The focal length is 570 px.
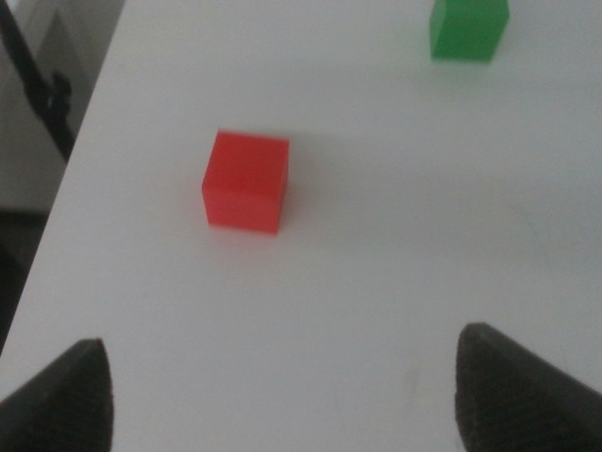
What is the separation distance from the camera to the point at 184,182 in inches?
16.42

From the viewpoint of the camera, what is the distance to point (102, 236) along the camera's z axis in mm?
394

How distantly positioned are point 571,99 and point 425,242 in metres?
0.177

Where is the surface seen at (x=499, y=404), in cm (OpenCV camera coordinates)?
(3.4, 3.1, 10.0)

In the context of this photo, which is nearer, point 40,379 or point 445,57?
point 40,379

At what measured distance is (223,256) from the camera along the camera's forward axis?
0.387m

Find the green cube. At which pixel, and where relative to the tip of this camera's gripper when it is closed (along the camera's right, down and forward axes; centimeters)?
(467, 29), offset (13.2, -18.4, 33.8)

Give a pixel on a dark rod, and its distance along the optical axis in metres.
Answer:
[28,63], 0.477 metres

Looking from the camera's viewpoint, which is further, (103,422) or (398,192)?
(398,192)

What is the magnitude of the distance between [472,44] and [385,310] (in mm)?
240

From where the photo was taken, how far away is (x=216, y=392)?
0.342 meters

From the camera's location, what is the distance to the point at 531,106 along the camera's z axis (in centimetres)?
45.2

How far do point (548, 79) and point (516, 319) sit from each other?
0.212 m

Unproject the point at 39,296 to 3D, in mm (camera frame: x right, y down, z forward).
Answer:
(-174, 47, 372)

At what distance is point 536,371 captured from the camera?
0.094 m

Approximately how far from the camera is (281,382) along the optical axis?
0.345 m

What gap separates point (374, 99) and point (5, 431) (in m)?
0.416

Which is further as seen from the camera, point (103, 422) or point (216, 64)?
point (216, 64)

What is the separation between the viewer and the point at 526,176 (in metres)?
0.421
